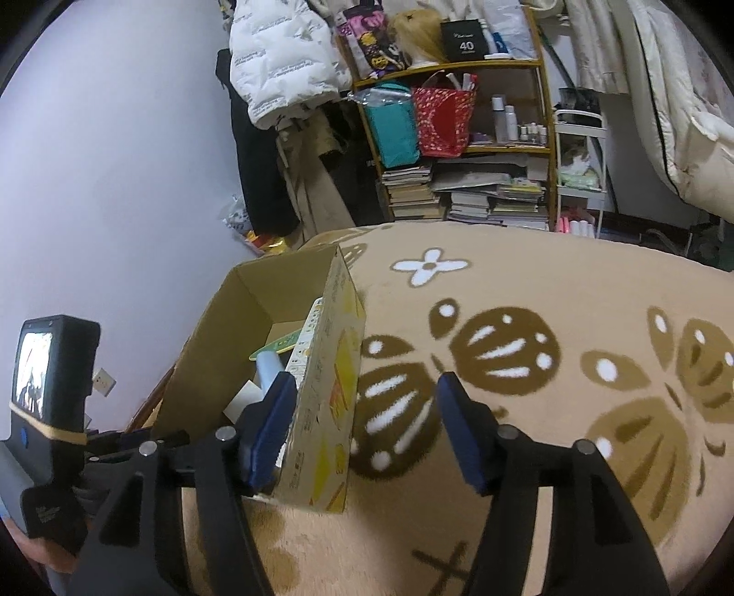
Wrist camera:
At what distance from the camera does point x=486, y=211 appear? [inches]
39.5 in
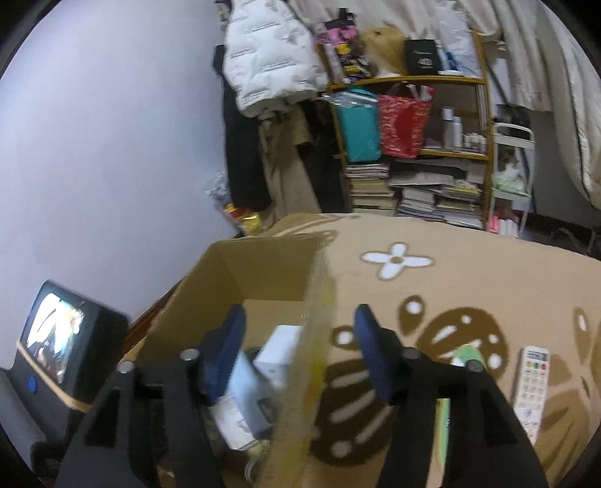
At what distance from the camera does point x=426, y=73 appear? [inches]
23.7 in
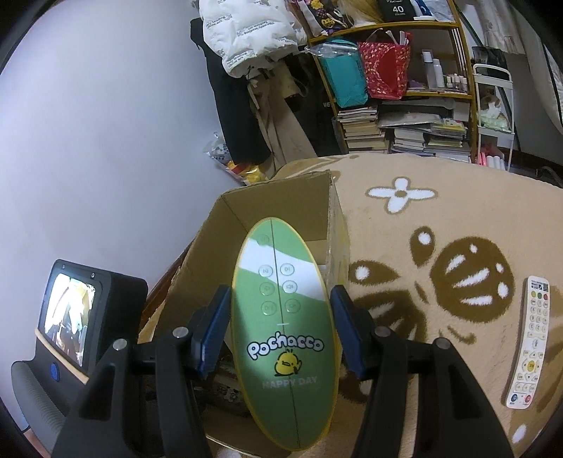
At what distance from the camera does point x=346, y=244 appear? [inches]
9.3 in
